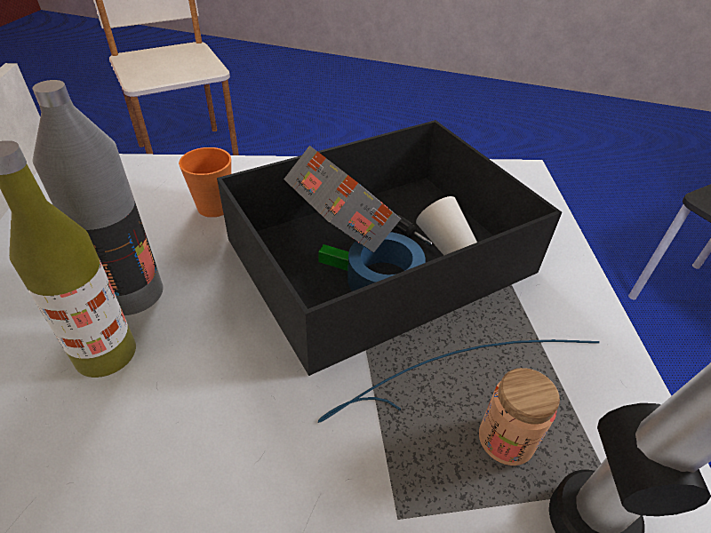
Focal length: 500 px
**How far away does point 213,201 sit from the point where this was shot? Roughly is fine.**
approx. 84 centimetres

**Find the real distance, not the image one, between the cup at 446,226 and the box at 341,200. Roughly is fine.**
approx. 17 centimetres

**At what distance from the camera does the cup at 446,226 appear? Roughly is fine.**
approx. 73 centimetres

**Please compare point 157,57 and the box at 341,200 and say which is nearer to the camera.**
the box at 341,200

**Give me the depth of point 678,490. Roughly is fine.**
approx. 38 centimetres

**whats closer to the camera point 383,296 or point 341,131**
point 383,296

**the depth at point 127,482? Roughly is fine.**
approx. 54 centimetres

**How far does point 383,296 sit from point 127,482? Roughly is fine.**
approx. 35 centimetres

